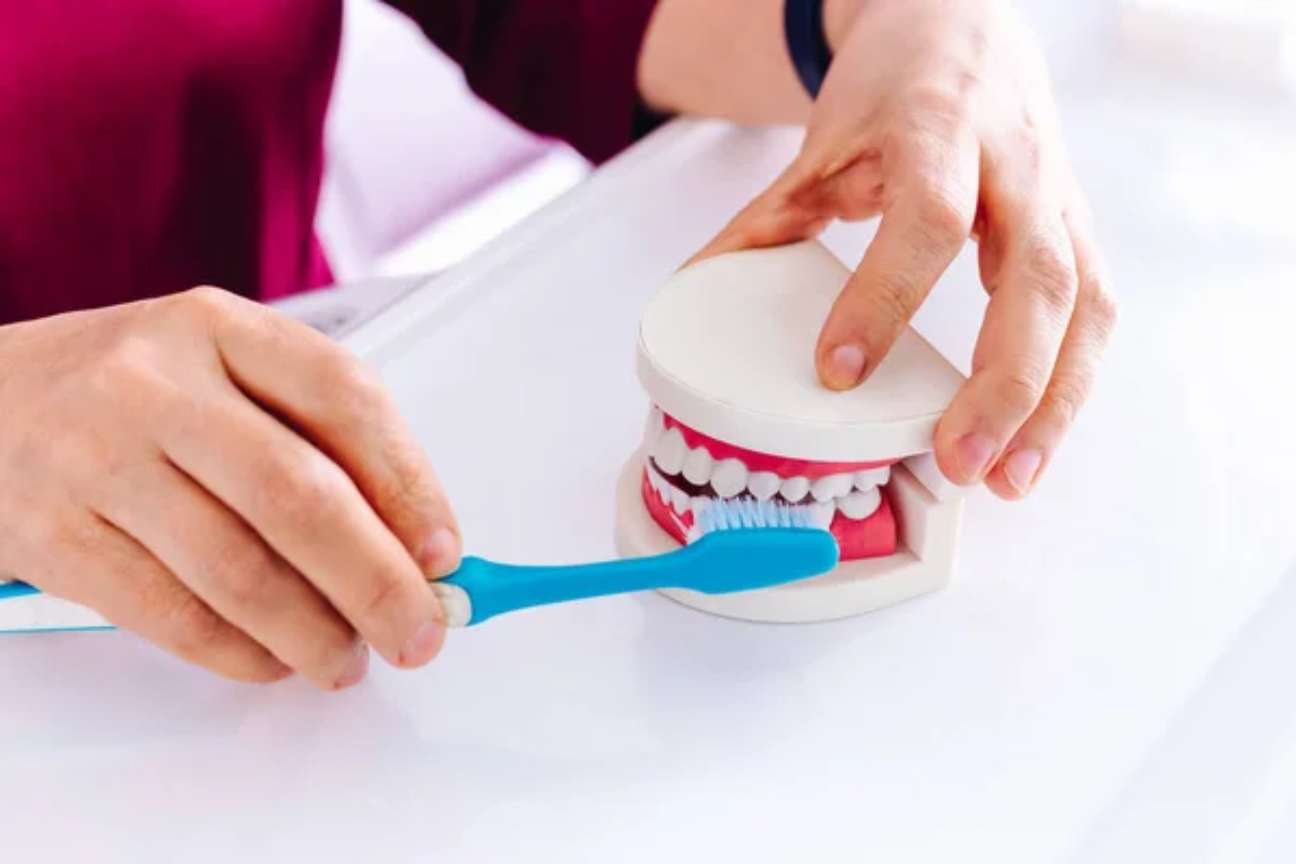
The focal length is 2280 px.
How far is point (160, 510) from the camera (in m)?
0.496
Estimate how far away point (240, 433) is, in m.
0.488
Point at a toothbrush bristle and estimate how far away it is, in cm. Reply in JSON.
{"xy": [748, 515], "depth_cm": 53.6}
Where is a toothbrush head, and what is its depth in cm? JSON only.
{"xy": [757, 545], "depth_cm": 51.7}
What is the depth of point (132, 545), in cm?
50.6
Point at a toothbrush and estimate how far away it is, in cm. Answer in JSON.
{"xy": [694, 564], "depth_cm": 51.9}
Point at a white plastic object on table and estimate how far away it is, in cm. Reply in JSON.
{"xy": [793, 420], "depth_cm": 51.8}
